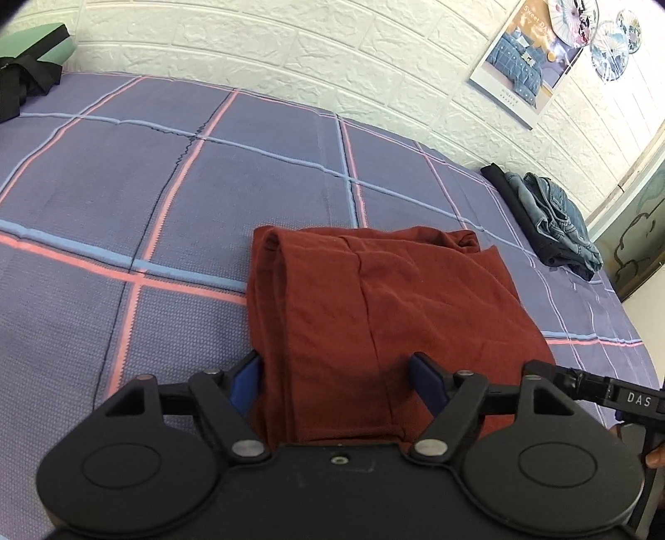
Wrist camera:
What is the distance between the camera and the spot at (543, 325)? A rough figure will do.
Seen from the camera, the spot at (543, 325) lies at a depth of 31 centimetres.
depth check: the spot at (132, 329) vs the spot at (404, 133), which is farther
Between the spot at (404, 133) and the spot at (132, 329), the one that lies farther from the camera is the spot at (404, 133).
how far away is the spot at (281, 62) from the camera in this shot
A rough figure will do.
The spot at (281, 62) sits 38 centimetres from the camera.
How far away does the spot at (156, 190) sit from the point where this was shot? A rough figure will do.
As far as I can tell, the spot at (156, 190) is 18 centimetres from the camera.
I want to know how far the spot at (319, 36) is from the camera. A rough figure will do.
As far as I can tell, the spot at (319, 36) is 35 centimetres from the camera.
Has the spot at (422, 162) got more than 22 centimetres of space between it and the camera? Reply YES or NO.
YES
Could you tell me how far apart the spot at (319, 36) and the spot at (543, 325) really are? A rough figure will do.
The distance from the spot at (319, 36) to the spot at (543, 325) is 50 centimetres.
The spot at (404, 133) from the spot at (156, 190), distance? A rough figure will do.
Measured in 3D, the distance from the spot at (404, 133) to the spot at (156, 190) is 46 centimetres.
